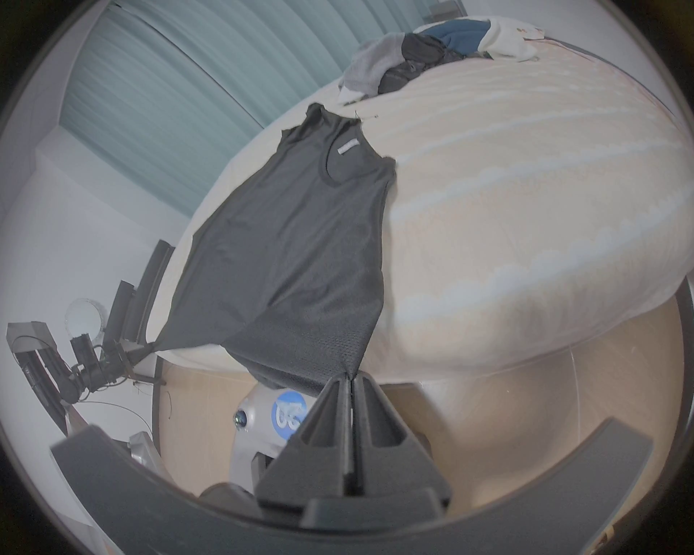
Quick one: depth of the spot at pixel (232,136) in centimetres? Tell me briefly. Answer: Roughly 125 centimeters from the viewpoint.
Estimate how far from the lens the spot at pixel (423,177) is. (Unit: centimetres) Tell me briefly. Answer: 15 centimeters from the camera.
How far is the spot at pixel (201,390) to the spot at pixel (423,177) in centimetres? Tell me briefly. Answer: Just about 151 centimeters.
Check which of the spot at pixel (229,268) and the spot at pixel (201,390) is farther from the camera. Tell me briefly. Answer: The spot at pixel (201,390) is more distant.
